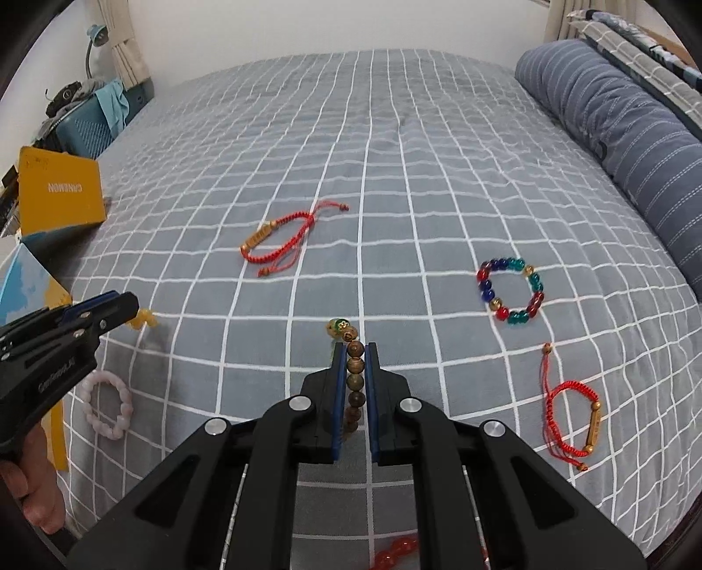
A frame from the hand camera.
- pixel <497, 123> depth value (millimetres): 437
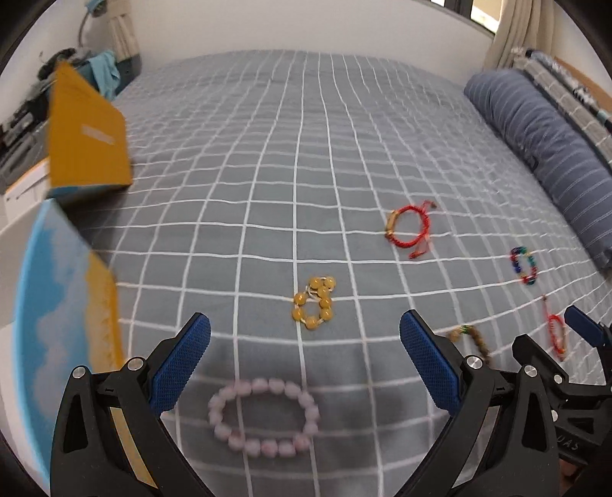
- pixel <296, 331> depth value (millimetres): 173
